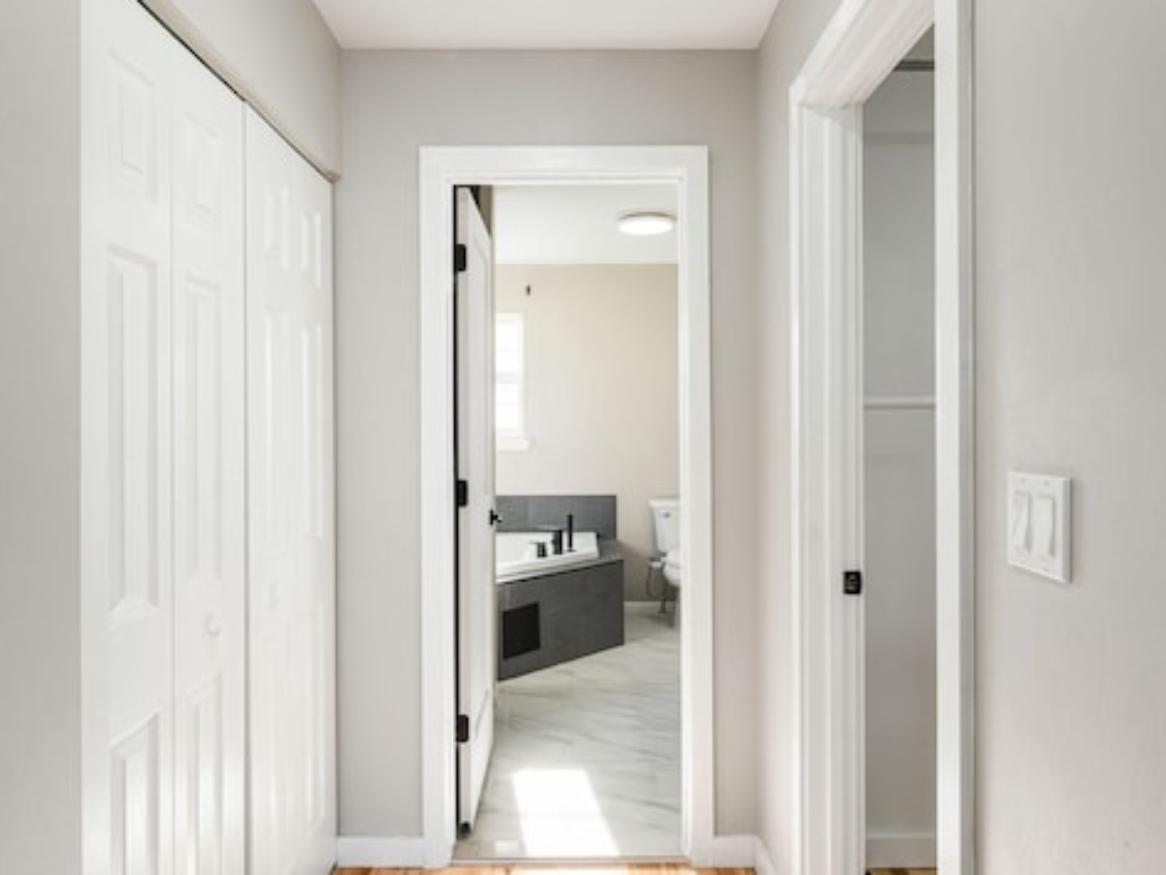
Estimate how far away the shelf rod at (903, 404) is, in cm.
262.7
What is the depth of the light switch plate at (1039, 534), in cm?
99.7
